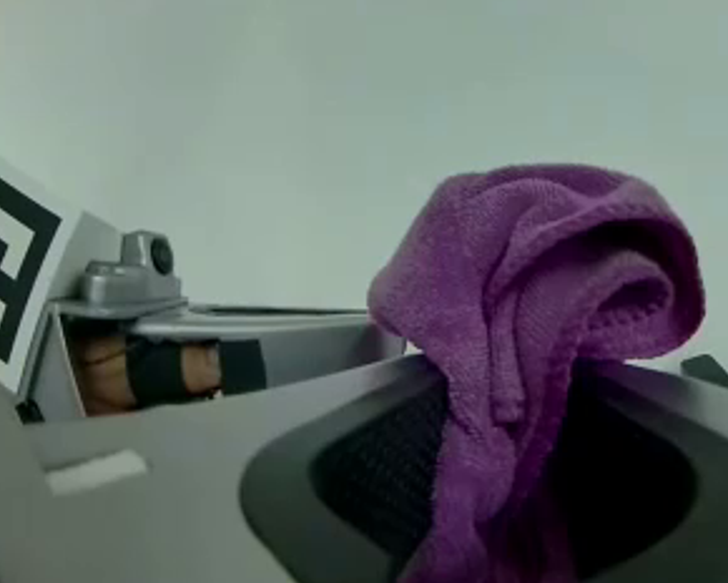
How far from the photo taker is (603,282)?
84 mm

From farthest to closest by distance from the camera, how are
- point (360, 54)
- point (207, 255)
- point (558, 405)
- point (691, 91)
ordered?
point (207, 255) > point (360, 54) > point (691, 91) > point (558, 405)

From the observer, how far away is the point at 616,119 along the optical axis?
353mm

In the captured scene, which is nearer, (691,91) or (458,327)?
(458,327)

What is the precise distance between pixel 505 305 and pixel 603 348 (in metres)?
0.031

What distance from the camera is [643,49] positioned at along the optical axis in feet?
1.007

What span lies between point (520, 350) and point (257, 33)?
23.62 inches

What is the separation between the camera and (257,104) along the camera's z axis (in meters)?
0.534

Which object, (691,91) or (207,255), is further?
(207,255)

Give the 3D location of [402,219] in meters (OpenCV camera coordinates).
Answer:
(0.047, -0.091, 0.496)

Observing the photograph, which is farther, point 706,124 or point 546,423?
point 706,124

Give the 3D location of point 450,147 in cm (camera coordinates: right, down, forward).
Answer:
(10.0, -17.8, 44.8)

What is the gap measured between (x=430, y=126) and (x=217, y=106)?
1.112ft

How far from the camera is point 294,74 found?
499 mm

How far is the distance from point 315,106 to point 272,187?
0.420 feet

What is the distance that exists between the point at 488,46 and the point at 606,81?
6.37 inches

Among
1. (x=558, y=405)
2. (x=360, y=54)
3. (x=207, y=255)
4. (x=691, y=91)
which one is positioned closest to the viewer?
(x=558, y=405)

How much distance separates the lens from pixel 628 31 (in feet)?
1.012

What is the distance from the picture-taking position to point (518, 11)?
0.362 metres

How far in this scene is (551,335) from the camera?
0.302ft

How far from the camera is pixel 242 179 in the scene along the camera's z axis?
1.884ft

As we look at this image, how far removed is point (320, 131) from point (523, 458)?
48.9 centimetres

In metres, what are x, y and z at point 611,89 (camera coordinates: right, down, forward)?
(0.287, -0.238, 0.344)
